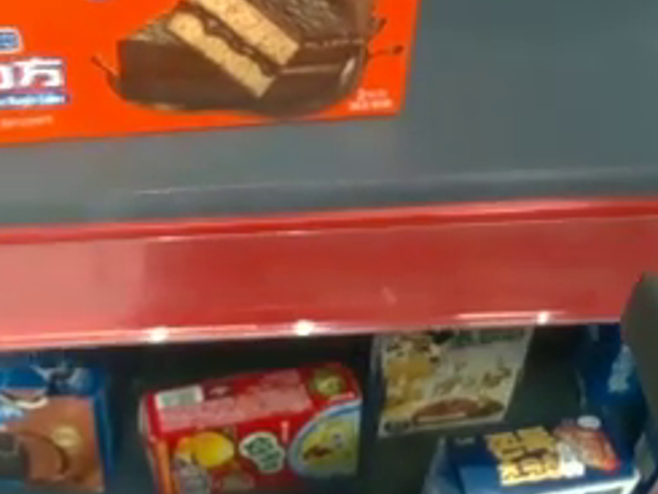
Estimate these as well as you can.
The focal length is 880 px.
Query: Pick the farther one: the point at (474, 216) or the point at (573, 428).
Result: the point at (573, 428)
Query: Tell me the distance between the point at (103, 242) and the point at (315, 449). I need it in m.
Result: 0.384m
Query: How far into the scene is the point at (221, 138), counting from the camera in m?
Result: 0.288m
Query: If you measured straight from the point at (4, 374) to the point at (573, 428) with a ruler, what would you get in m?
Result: 0.354m
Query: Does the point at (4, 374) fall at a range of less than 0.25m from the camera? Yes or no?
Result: no
